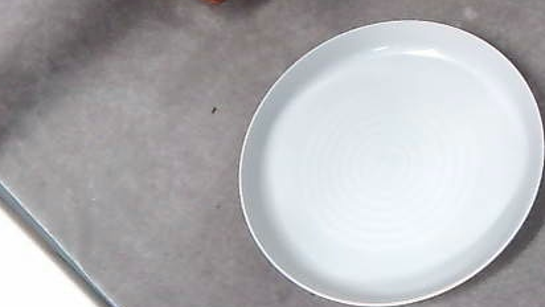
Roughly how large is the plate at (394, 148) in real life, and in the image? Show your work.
True span ≈ 18.4 cm
Opposite edges: (240, 163), (543, 163)
Span in the image = 543 − 240 = 303 px
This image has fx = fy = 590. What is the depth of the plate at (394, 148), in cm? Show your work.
Depth = focal length × true span / span in the image = 590 × 18.4 / 303 = 35.8 cm
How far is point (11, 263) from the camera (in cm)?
46.5
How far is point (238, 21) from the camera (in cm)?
46.1
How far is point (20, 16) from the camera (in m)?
0.560
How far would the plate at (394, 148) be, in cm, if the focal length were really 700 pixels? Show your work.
Depth = focal length × true span / span in the image = 700 × 18.4 / 303 = 42.5 cm
